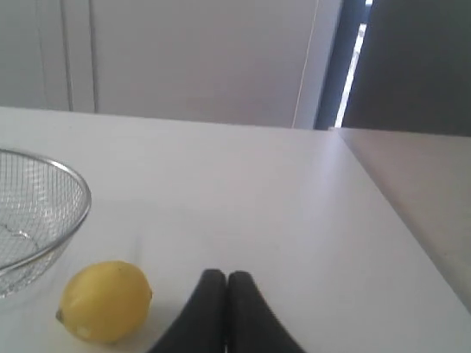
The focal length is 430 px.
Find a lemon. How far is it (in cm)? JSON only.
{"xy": [105, 299], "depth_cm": 28.9}
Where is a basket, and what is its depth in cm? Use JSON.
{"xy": [72, 182], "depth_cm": 39.5}
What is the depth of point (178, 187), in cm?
53.5
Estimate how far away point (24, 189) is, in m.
0.437
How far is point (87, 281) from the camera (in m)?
0.297
